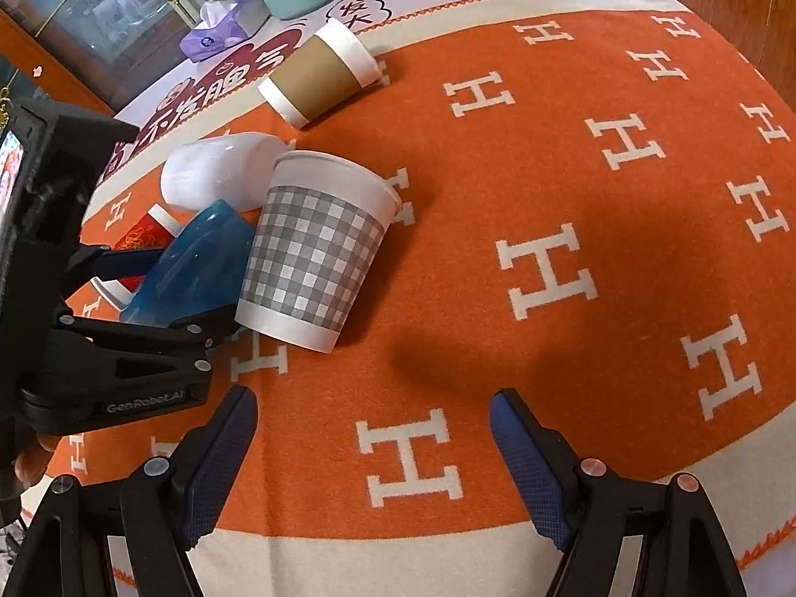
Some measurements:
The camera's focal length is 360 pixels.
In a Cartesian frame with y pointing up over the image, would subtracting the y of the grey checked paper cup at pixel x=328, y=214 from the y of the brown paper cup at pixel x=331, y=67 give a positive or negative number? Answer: positive
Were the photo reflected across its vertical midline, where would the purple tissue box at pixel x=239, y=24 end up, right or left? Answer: right
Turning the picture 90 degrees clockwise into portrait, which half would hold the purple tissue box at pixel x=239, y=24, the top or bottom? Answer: top
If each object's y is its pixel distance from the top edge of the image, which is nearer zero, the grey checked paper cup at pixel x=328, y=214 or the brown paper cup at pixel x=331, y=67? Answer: the brown paper cup
